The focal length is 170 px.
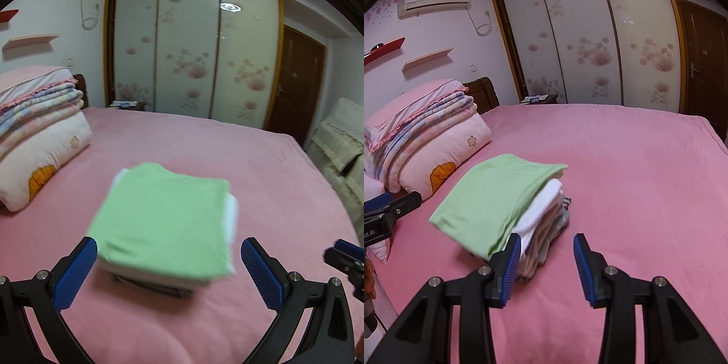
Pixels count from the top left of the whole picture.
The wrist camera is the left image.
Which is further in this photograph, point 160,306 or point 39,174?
point 39,174

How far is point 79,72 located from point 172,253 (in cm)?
191.6

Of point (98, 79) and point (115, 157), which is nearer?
point (115, 157)

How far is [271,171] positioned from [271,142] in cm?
43.0

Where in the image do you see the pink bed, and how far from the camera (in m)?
[196, 148], 0.907 m

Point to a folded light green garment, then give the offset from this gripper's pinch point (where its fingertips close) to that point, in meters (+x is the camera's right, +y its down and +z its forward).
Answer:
(165, 221), offset (-0.015, 0.021, 0.138)

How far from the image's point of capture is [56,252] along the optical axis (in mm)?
350

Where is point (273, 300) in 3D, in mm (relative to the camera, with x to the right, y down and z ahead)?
(49, 59, 64)

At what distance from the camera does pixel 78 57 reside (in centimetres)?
116.2

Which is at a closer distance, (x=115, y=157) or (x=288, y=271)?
(x=288, y=271)

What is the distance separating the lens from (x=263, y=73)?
1496 millimetres

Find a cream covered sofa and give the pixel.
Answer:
(358, 165)

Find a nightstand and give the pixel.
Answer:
(140, 106)

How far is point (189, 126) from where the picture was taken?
1172 mm

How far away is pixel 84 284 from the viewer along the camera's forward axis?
1.006 feet

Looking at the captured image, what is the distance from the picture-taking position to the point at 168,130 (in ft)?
3.568

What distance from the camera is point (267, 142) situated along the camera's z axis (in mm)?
1109

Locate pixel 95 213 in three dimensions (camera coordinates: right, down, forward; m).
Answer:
(-0.270, 0.098, 0.484)

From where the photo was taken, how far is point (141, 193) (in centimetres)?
30.9

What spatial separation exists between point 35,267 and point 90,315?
21.4cm

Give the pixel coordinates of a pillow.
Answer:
(13, 88)

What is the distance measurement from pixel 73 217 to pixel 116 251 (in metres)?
0.334
